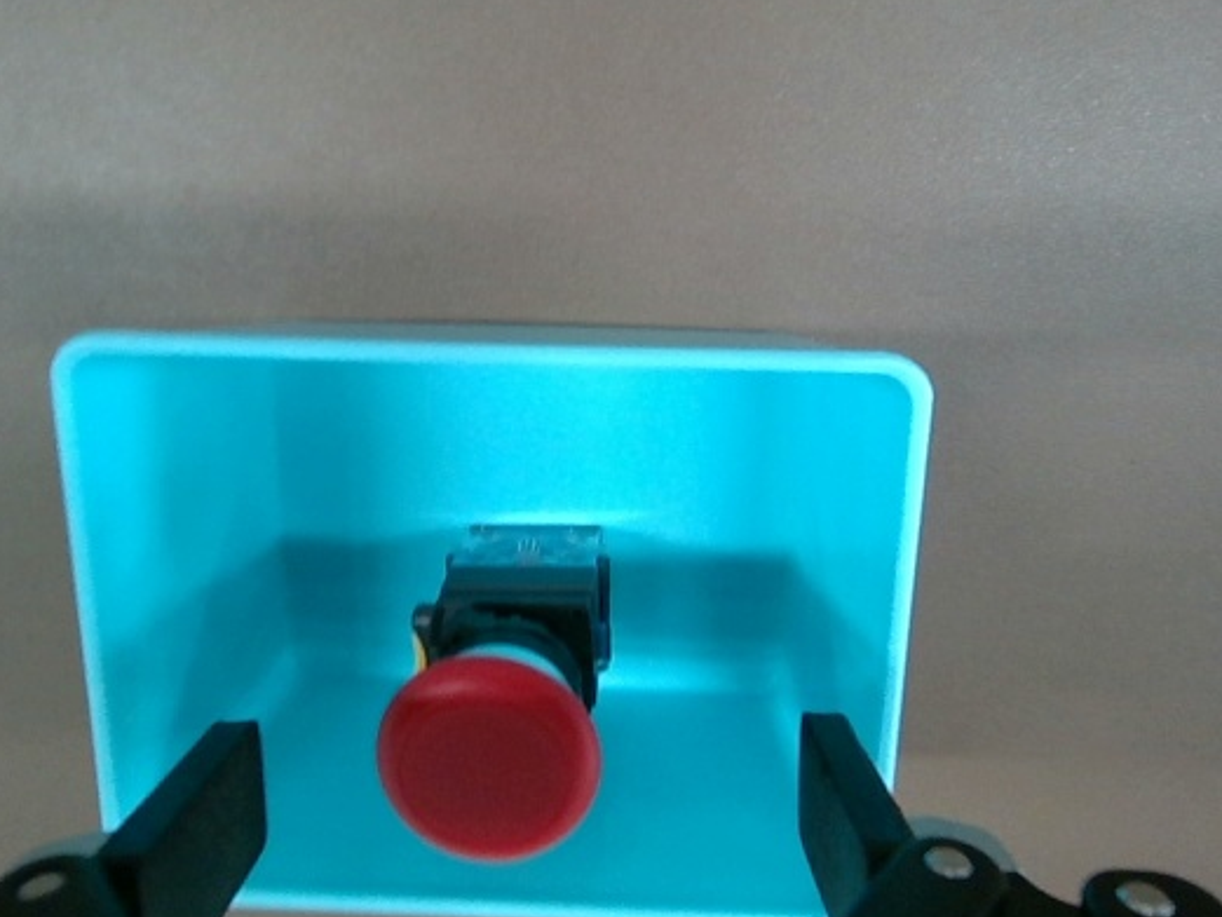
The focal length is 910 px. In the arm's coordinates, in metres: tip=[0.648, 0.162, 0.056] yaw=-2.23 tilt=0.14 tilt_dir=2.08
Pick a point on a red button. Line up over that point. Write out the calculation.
Red button: at (491, 756)
Going straight down, the gripper lands at: (536, 738)
Error right in the picture ~ -0.006 m
Error up in the picture ~ 0.005 m
Picture right, in the arm's axes = (cos(yaw), sin(yaw)) = (cos(-2.23), sin(-2.23)) = (-0.612, -0.790)
Picture up, in the arm's axes = (-sin(yaw), cos(yaw)) = (0.790, -0.612)
Move = error right * picture right + error up * picture up = -0.006 * (-0.612, -0.790) + 0.005 * (0.790, -0.612) = (0.008, 0.002) m
New position = tip + move = (0.648, 0.162) + (0.008, 0.002) = (0.656, 0.164) m
Distance to move = sqrt(0.008**2 + 0.002**2) = 0.008 m
Lined up already (within 0.02 m)? 0.008 < 0.02, so yes
